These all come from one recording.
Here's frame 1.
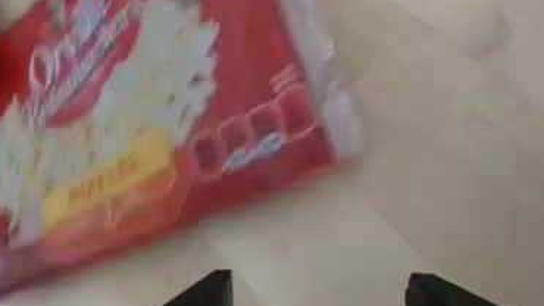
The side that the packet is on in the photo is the left.
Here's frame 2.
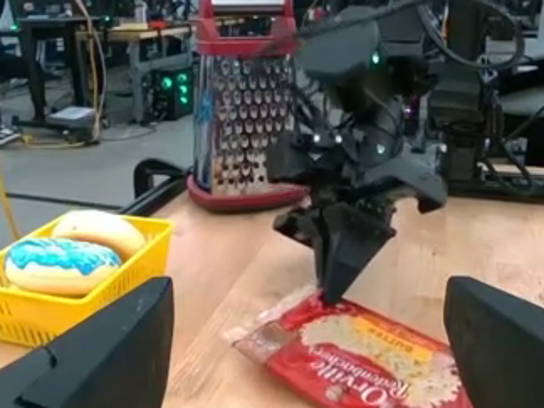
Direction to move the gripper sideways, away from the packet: left.
